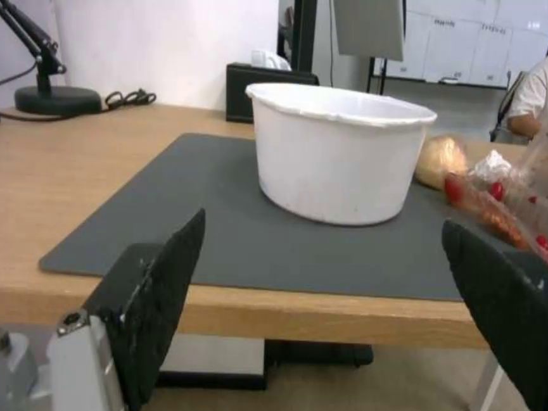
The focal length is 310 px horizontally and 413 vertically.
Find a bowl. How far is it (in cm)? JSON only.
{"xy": [337, 164], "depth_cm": 31.1}
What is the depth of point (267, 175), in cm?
35.5
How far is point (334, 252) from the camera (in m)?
0.306
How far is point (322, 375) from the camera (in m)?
1.261
